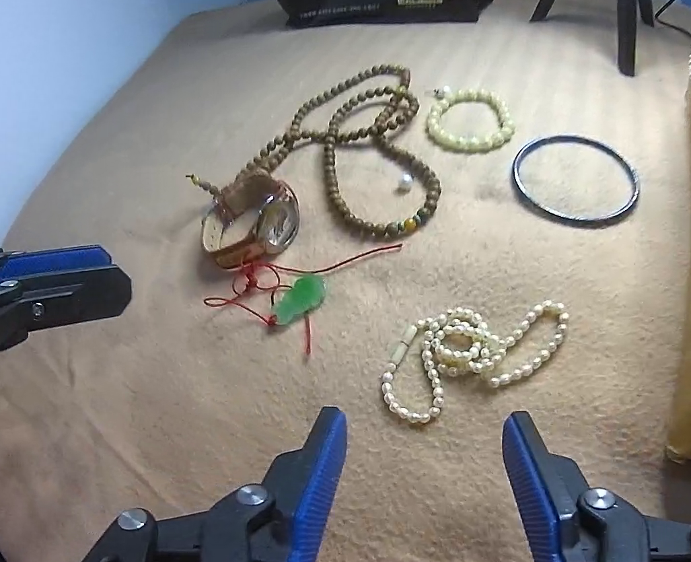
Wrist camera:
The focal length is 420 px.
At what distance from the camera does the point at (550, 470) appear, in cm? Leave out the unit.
7.7
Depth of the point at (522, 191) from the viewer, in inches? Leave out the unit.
7.8
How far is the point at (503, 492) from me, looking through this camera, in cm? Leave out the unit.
13.1
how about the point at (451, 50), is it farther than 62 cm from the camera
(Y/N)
N
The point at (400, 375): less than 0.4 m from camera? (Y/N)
Y
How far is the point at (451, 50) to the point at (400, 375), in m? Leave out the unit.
0.280
